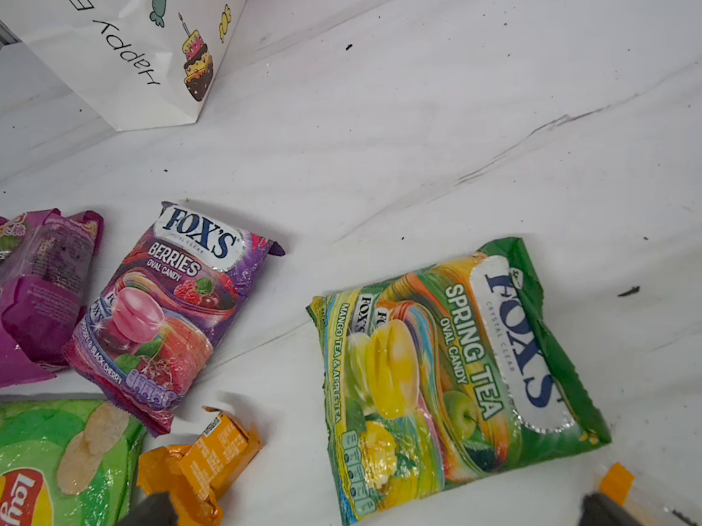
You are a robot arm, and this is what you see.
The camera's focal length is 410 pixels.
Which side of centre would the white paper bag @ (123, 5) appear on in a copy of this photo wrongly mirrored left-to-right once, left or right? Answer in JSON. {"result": "right"}
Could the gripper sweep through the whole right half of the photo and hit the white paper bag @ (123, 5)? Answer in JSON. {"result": "no"}
